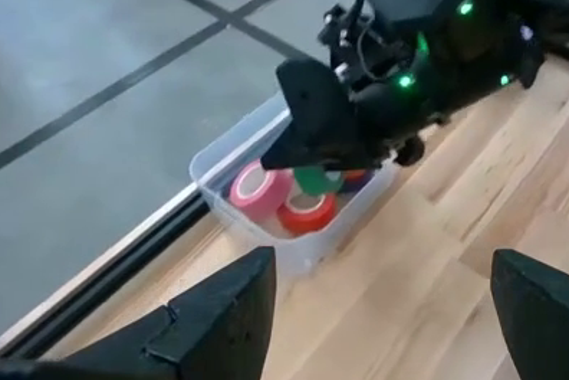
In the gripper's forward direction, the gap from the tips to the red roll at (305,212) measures 13.3 inches.
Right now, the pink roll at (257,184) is 15.1 inches from the gripper tips.
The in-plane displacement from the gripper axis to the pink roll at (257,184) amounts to 3.9 inches to the left and 3.8 inches down.
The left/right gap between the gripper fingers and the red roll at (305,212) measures 2.0 inches to the left.
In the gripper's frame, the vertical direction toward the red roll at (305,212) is down.
